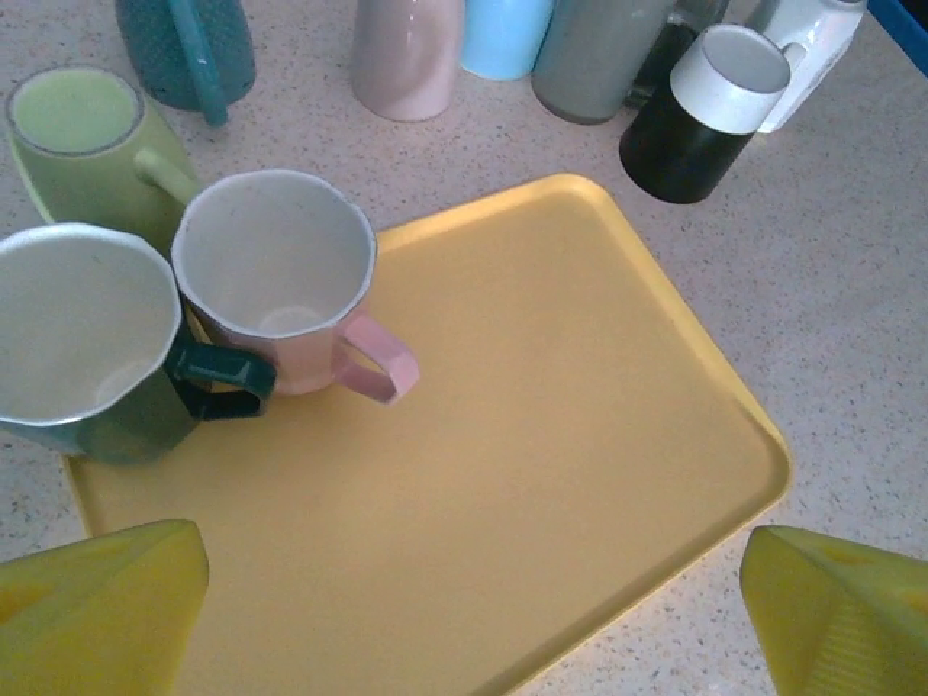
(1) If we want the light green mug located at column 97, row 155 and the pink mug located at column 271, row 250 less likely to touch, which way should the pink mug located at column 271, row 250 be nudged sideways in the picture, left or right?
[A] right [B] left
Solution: [A] right
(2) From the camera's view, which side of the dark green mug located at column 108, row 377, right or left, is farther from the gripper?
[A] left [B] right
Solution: [A] left
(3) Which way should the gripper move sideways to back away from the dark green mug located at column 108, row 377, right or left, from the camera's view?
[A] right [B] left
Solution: [A] right
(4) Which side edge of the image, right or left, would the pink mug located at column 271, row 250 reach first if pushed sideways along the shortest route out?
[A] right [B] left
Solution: [B] left
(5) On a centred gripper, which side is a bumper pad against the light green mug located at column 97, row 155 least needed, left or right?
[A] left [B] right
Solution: [B] right
